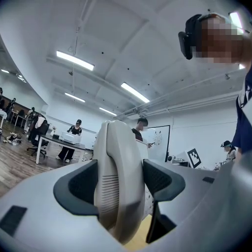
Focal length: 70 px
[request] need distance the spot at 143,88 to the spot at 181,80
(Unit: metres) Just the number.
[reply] 1.76
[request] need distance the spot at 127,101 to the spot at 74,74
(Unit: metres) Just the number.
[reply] 3.41
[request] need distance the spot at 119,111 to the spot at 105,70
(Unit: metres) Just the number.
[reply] 3.30
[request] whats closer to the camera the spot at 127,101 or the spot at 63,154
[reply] spot at 63,154
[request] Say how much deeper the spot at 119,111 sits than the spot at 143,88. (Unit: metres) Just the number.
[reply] 2.35
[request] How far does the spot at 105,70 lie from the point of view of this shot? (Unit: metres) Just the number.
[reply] 2.69
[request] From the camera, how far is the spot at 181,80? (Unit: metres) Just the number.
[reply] 2.43
